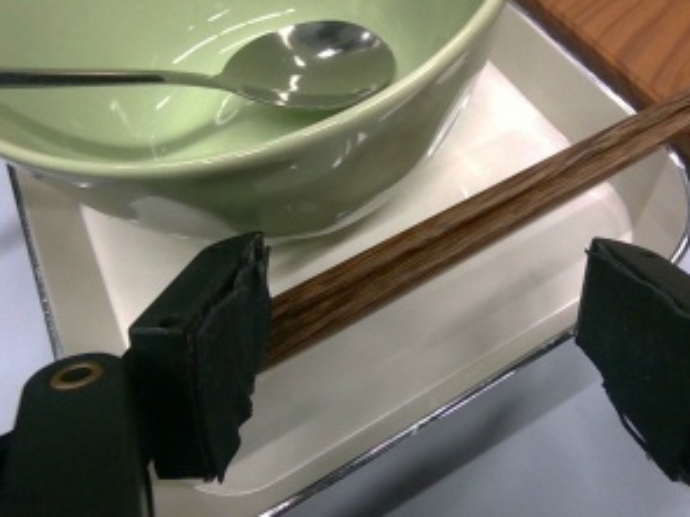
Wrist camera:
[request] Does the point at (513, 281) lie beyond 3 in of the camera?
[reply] yes
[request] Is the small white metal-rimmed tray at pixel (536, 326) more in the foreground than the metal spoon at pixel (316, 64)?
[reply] yes
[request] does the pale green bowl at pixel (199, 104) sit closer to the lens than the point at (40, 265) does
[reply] no
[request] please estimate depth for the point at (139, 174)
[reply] 0.076 m or so.
